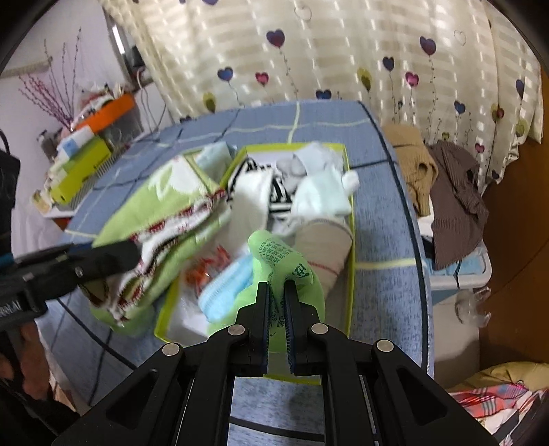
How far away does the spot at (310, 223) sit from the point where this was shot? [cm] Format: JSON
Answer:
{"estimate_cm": 17.1}
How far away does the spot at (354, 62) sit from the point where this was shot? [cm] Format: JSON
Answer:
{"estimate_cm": 42.1}
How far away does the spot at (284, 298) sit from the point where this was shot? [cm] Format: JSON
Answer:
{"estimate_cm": 10.5}
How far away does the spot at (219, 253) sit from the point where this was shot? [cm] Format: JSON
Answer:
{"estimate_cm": 19.2}
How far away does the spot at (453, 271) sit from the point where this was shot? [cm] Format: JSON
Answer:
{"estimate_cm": 44.1}
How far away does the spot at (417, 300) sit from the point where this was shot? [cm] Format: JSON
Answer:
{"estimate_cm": 14.7}
